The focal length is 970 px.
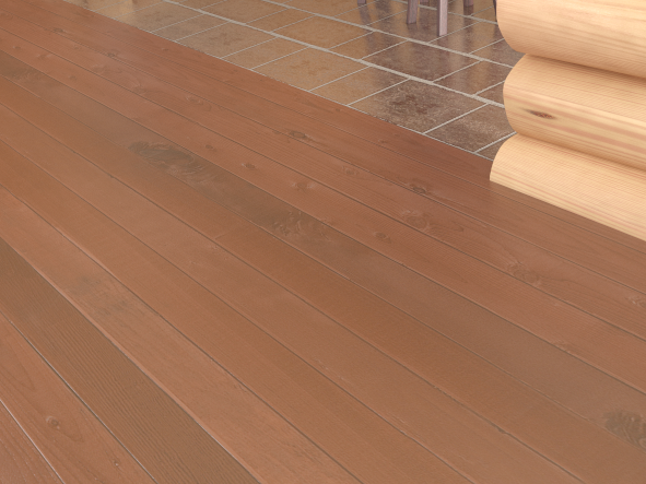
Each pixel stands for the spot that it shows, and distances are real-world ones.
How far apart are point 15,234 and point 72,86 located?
1658mm

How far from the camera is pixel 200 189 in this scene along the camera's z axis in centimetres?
403

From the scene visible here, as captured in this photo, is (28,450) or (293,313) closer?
(28,450)

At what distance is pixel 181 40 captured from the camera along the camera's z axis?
18.9ft

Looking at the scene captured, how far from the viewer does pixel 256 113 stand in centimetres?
467

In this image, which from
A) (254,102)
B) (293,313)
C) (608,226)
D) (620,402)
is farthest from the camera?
(254,102)

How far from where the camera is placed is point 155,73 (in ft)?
17.4

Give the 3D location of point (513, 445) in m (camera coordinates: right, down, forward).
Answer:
(0.49, 0.52, 2.59)

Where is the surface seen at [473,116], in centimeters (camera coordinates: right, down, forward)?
(67, -56, 436)

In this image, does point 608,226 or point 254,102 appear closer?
point 608,226

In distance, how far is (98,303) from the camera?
11.0 ft

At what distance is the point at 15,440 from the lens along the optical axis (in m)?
2.79

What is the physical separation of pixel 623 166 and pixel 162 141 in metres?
2.09

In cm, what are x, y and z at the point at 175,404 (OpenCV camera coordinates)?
(-43, 48, 286)

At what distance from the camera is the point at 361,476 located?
8.34 ft

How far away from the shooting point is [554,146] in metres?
3.69

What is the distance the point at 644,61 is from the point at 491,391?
1.19 m

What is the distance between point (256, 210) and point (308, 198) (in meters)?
0.22

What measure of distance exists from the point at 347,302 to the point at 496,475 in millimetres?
887

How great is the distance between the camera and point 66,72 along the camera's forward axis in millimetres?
5513

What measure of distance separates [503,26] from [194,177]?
144cm

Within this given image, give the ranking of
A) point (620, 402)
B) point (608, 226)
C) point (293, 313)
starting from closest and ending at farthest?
point (620, 402) → point (293, 313) → point (608, 226)

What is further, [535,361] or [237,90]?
[237,90]
